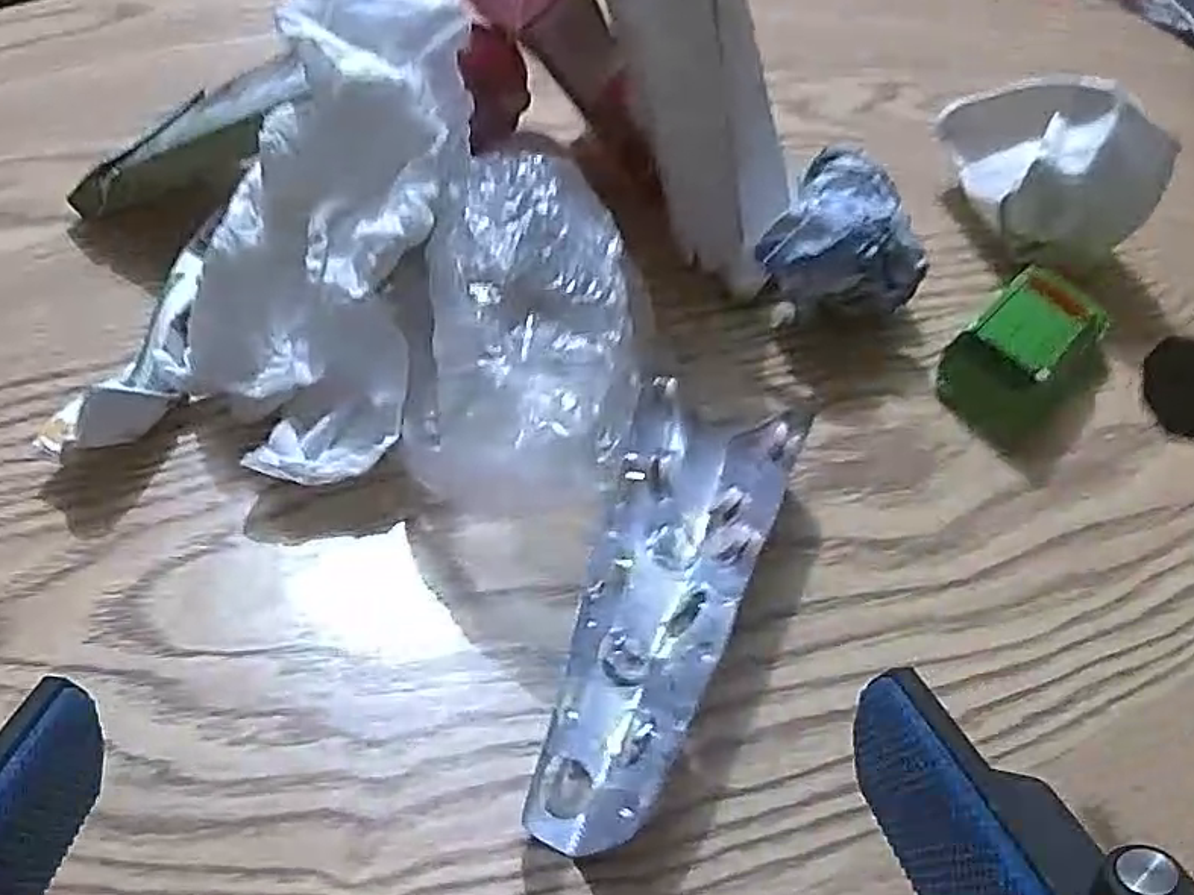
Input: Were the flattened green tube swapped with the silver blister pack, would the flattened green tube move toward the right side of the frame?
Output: Yes
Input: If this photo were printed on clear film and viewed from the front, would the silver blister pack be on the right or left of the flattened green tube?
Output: Right
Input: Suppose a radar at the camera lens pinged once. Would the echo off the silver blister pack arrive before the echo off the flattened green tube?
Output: Yes
